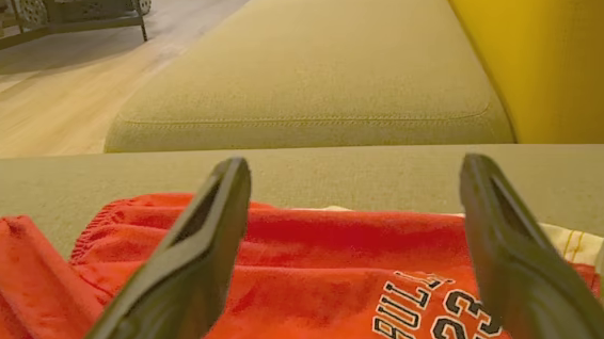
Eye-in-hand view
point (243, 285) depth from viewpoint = 282 millimetres
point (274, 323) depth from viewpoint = 275 millimetres
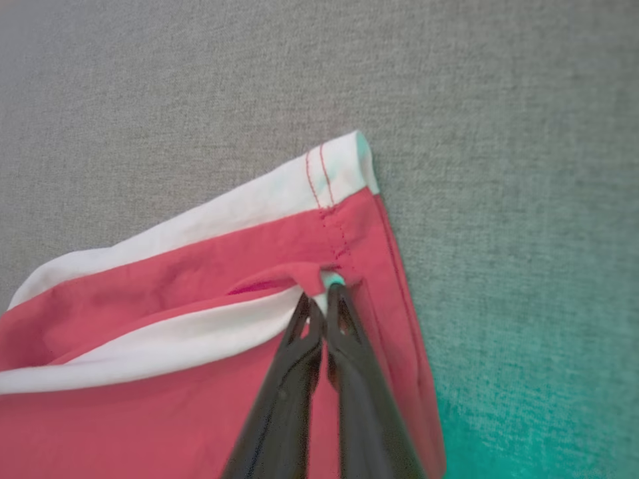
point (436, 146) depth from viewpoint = 108 millimetres
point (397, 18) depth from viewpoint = 120 millimetres
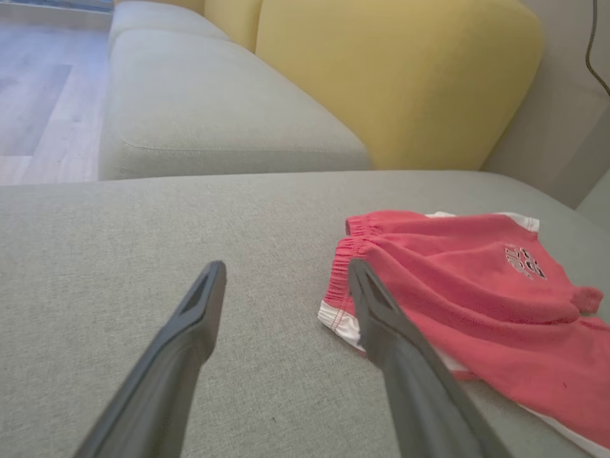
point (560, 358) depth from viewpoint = 257 millimetres
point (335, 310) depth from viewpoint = 234 millimetres
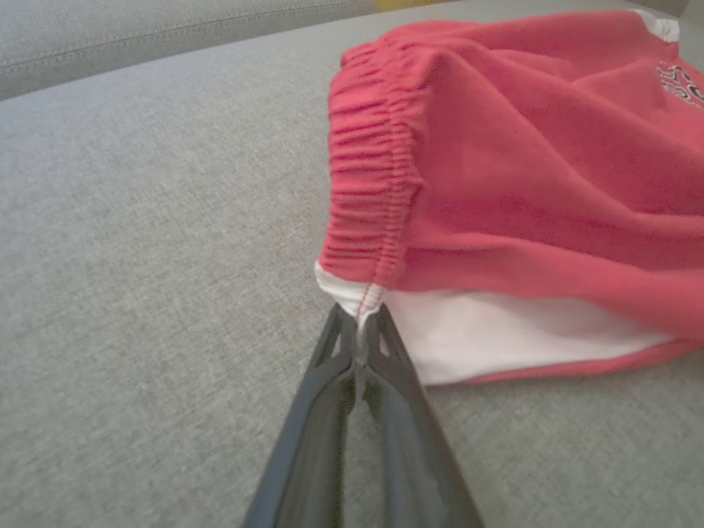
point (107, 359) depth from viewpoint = 100 millimetres
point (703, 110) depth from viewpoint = 188 millimetres
